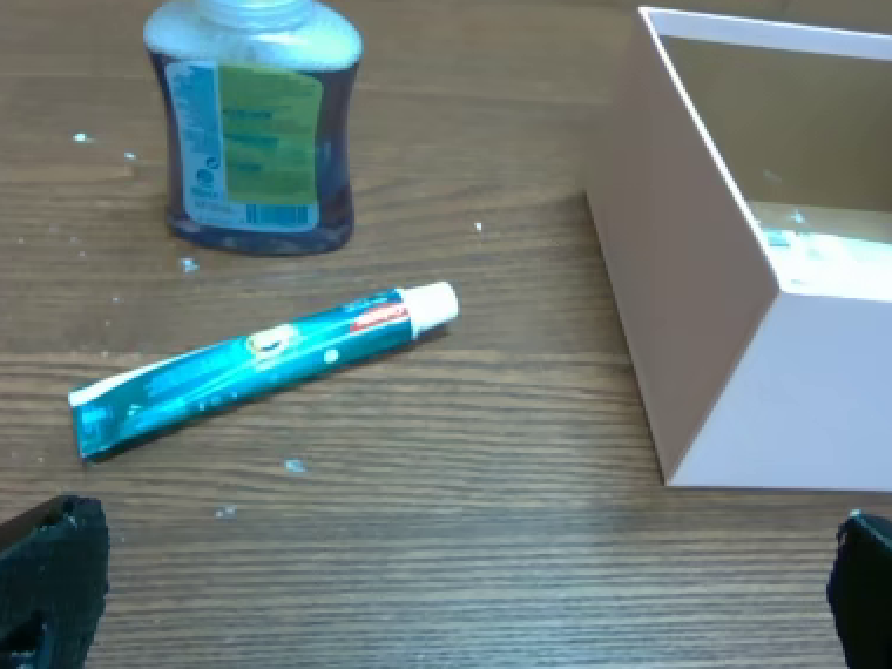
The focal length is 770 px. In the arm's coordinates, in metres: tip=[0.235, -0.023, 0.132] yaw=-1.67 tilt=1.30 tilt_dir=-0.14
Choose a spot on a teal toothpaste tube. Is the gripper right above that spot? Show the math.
Teal toothpaste tube: pixel (184, 388)
Where the gripper would land: below the image
Gap right in the image ~ -0.079 m
Gap up in the image ~ 0.125 m
Image right, in the arm's axes = (cos(yaw), sin(yaw)) = (cos(-1.67), sin(-1.67)) = (-0.099, -0.995)
Image up, in the arm's axes = (-sin(yaw), cos(yaw)) = (0.995, -0.099)
Move = gap right * image right + gap up * image up = -0.079 * (-0.099, -0.995) + 0.125 * (0.995, -0.099) = (0.132, 0.066) m
New position = tip + move = (0.235, -0.023) + (0.132, 0.066) = (0.367, 0.043) m
Distance to move = sqrt(0.132**2 + 0.066**2) = 0.148 m
Lined up (within 0.02 m)? 0.148 >= 0.02, so no
